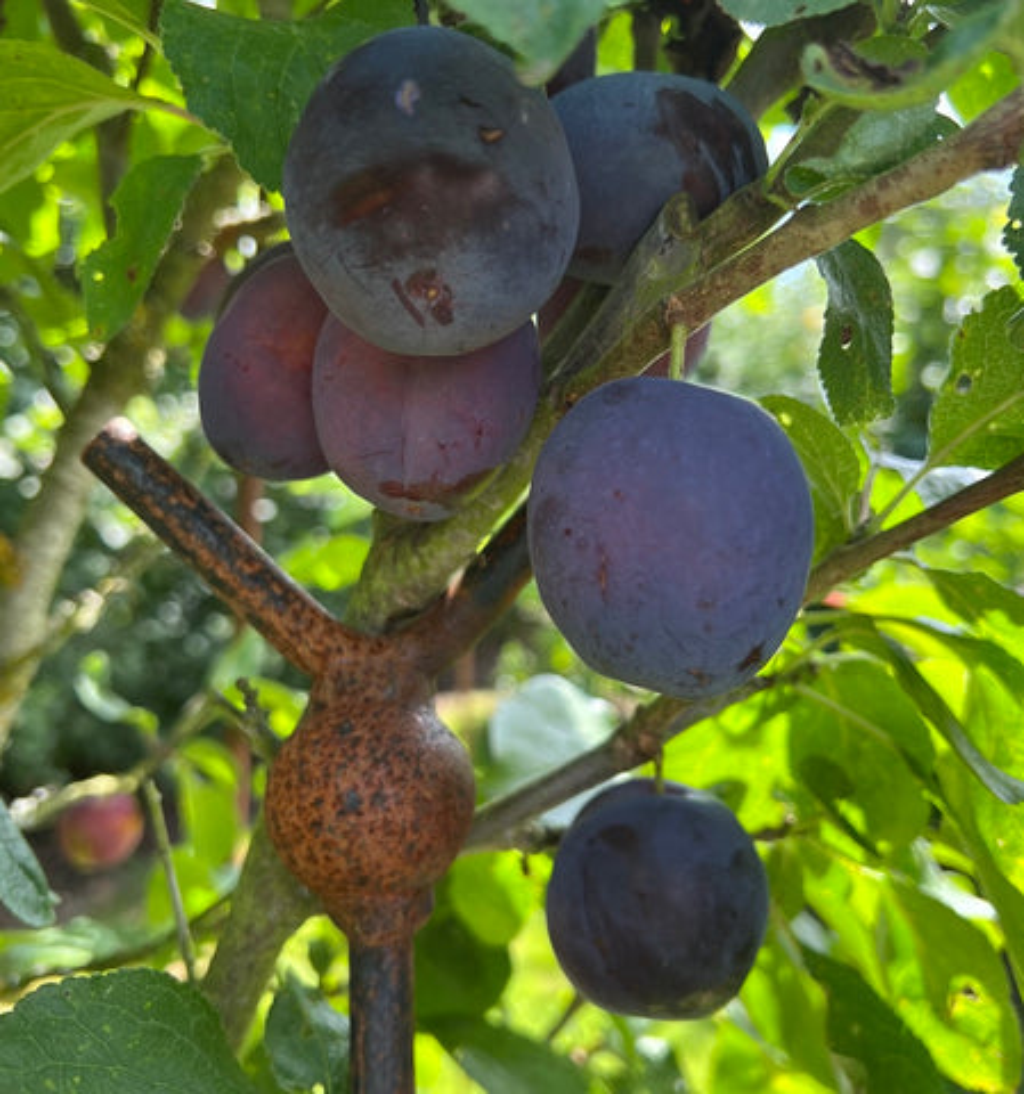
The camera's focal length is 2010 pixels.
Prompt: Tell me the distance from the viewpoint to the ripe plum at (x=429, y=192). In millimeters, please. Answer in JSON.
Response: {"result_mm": 279}

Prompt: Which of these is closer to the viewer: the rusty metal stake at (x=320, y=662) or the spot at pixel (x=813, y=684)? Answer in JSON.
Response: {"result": "rusty metal stake at (x=320, y=662)"}

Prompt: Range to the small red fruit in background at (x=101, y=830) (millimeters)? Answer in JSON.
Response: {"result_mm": 1023}

